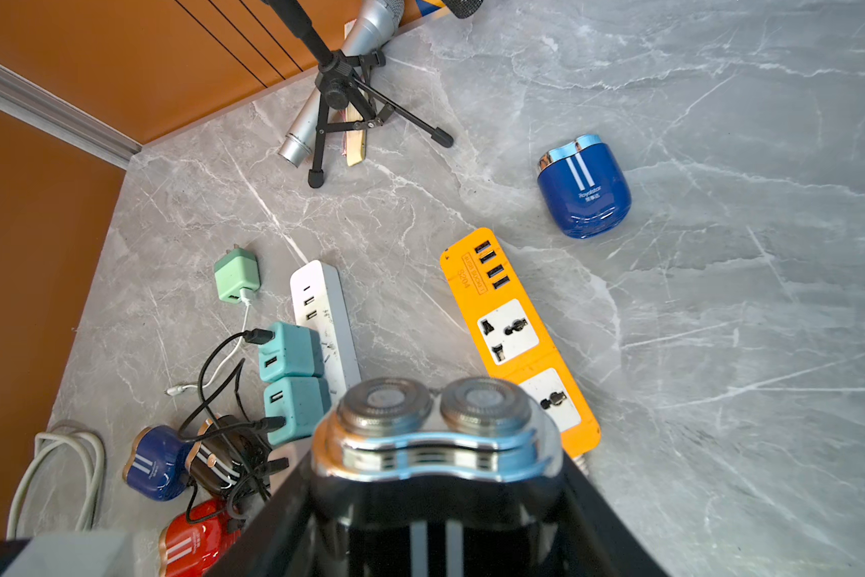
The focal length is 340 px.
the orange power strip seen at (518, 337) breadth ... 48mm
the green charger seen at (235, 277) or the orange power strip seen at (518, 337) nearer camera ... The orange power strip
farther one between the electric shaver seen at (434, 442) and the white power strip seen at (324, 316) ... The white power strip
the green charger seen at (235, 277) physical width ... 48mm
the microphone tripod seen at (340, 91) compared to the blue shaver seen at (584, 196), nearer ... The blue shaver
